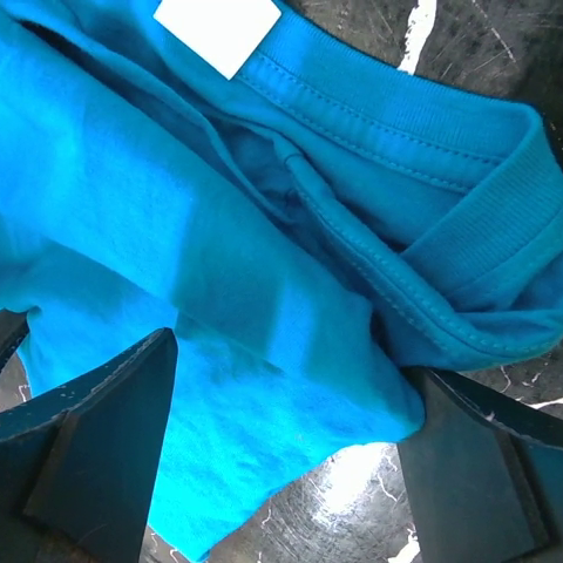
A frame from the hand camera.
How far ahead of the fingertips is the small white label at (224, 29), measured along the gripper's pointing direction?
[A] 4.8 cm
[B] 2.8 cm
A
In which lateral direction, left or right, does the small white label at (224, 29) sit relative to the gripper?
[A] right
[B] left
B
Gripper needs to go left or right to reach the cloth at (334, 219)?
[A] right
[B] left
A
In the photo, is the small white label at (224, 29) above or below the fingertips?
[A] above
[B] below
A
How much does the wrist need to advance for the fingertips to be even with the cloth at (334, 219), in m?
0.005 m
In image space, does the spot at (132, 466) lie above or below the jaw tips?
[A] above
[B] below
B
